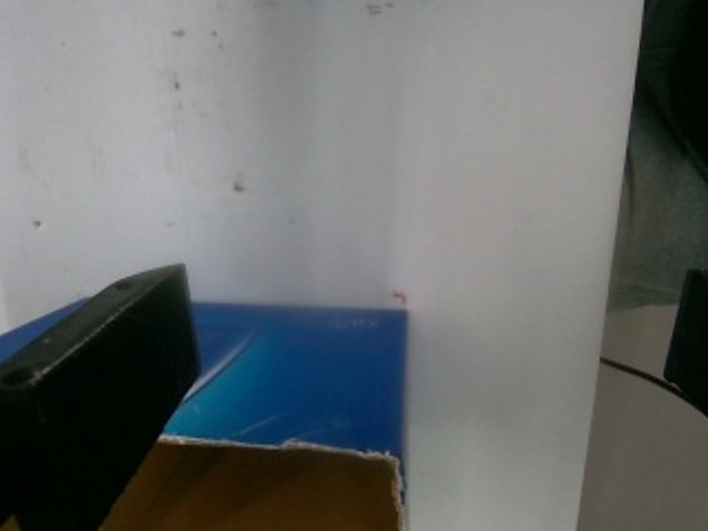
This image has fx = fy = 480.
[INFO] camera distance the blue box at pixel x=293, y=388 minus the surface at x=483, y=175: -2.9 in.
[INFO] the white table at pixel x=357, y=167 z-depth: 12.8 in.
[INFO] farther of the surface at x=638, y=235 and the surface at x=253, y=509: The surface at x=638, y=235.
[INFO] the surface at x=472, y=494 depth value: 15.2 in.
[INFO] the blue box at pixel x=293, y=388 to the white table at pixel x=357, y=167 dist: 6.1 in.
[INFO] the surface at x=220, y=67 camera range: 12.5 in.
